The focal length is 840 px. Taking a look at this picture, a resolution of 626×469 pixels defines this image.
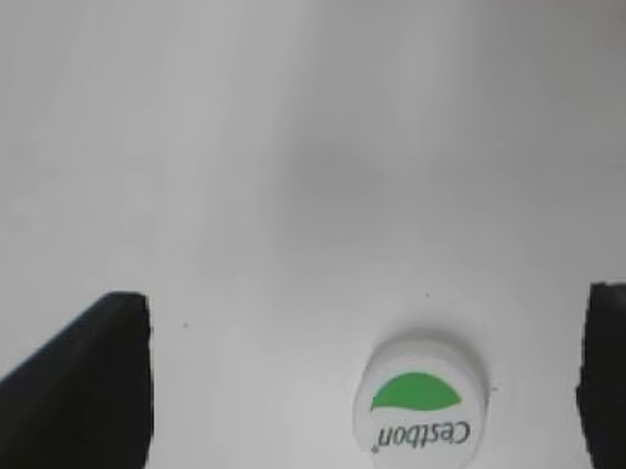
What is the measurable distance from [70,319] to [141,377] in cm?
10.9

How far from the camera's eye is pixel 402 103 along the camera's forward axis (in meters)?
0.197

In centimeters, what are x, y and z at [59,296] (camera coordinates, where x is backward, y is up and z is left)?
(-22.1, -1.5, 6.4)

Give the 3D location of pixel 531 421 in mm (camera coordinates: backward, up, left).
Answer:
(-201, -44, -52)

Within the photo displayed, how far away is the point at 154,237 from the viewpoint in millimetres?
214

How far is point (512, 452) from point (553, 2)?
0.107 meters

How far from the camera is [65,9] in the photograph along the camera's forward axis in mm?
211

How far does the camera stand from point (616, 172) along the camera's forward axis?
189 millimetres

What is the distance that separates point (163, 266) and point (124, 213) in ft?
0.054

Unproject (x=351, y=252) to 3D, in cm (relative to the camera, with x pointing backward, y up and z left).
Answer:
(-20.4, -0.4, -0.9)

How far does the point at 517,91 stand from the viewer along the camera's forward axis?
191 mm

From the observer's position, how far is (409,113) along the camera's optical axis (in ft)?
0.647

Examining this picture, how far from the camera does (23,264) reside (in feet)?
0.729

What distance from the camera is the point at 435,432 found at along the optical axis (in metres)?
0.194

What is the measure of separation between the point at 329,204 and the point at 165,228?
0.138ft

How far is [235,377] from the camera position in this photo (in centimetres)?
21.4

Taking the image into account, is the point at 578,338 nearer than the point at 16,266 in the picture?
Yes

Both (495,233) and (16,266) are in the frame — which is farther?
(16,266)

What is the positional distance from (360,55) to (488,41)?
31 millimetres

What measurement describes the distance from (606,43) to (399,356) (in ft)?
0.284
